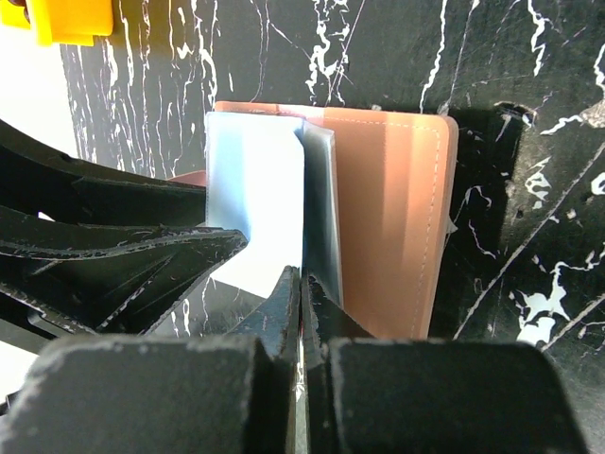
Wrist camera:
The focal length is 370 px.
pixel 289,112 vs pixel 363,249 farther: Pixel 289,112
line length pixel 127,144 to pixel 270,104: 250 mm
camera-to-pixel 270,104 distance: 180 mm
pixel 127,144 depth value: 369 mm
